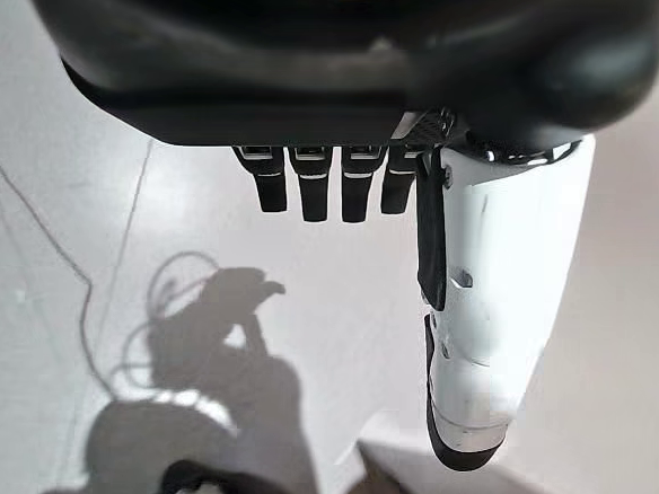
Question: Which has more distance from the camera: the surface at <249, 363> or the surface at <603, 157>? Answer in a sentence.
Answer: That would be the surface at <603, 157>.

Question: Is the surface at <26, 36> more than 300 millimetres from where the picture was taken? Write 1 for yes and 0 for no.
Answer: 1

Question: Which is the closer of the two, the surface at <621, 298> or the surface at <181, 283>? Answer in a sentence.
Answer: I'd say the surface at <181, 283>.

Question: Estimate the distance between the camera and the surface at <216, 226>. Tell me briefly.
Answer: Looks like 603 millimetres.

